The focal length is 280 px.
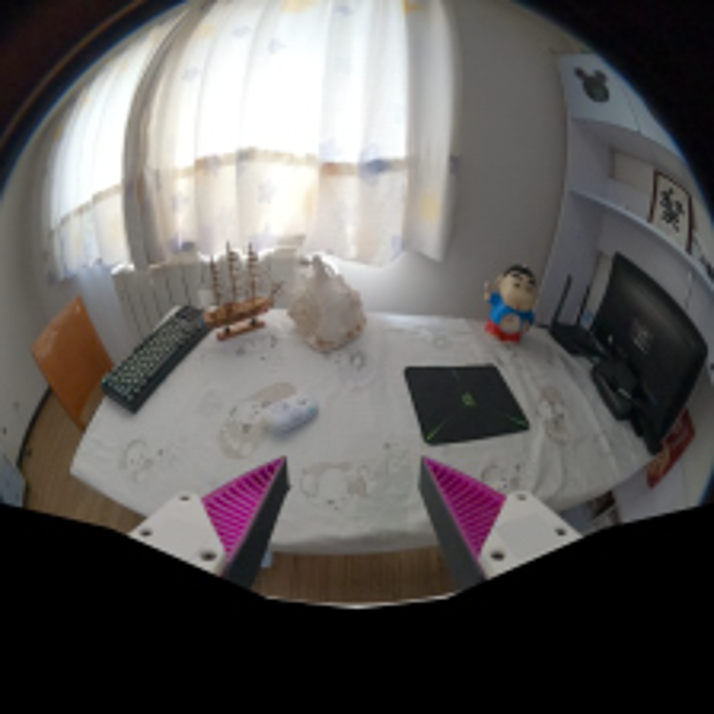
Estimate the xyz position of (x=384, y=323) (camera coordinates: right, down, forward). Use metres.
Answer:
(0.073, -0.088, 0.756)

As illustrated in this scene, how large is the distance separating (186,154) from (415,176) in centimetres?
79.9

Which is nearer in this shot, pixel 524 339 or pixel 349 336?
pixel 349 336

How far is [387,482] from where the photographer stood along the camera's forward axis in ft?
1.314

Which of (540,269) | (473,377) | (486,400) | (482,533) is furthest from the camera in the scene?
(540,269)

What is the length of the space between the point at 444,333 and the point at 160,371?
719 millimetres

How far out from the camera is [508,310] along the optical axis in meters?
0.677

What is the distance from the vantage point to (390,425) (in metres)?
0.489

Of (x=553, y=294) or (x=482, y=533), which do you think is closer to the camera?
(x=482, y=533)

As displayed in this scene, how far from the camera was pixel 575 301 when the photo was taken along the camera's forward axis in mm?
952

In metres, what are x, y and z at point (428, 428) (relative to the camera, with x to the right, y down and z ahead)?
(0.131, 0.133, 0.487)

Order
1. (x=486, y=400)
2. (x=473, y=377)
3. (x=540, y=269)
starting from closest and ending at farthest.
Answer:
(x=486, y=400) < (x=473, y=377) < (x=540, y=269)

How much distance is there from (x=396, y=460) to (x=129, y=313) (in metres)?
1.228

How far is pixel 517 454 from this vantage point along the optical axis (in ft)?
1.450

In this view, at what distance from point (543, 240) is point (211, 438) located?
1.206 m

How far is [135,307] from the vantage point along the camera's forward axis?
891 mm

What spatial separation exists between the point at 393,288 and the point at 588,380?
75.0cm

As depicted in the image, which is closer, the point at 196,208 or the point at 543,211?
the point at 196,208

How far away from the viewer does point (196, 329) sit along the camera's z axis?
611 mm

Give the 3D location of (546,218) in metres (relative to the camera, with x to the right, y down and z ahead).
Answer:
(0.716, -0.520, 0.770)

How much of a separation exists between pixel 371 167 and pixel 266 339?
54.0 centimetres

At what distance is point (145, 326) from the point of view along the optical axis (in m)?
0.956

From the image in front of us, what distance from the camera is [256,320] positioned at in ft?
2.283
